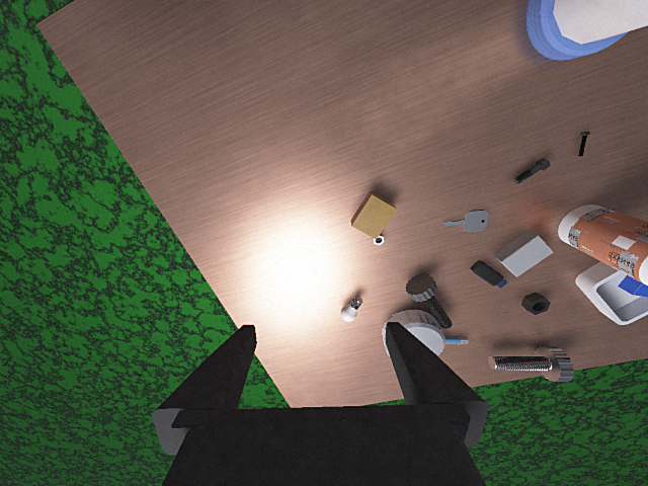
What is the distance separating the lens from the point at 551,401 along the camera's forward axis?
4.904 ft

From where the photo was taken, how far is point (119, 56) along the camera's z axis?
24.9 centimetres

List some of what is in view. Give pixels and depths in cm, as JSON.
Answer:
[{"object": "bolt", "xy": [424, 291], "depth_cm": 31.1}, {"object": "key", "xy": [472, 221], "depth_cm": 30.2}, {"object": "can", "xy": [419, 328], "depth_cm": 34.0}, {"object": "plug", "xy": [488, 273], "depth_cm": 32.6}, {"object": "block", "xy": [373, 215], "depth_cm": 28.8}, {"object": "bulb", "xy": [351, 309], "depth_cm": 35.1}]

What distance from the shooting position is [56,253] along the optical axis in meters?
1.200

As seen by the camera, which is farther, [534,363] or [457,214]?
[534,363]

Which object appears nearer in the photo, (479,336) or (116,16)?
(116,16)

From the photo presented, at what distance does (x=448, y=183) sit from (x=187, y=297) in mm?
1349

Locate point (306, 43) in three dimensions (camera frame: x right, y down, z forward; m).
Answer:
(-0.017, -0.191, 0.237)

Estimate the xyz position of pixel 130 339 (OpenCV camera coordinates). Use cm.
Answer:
(-112.6, 56.1, 143.9)

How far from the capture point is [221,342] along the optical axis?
4.635ft

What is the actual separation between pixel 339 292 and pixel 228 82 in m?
0.287

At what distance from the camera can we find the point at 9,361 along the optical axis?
1583mm

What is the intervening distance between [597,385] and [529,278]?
6.042ft

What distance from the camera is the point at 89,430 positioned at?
1904 mm

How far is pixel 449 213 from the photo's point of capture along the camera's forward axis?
0.993 feet

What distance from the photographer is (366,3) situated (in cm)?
22.2

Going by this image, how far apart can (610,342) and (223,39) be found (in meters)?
0.653

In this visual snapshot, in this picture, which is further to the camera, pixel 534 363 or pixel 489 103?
pixel 534 363
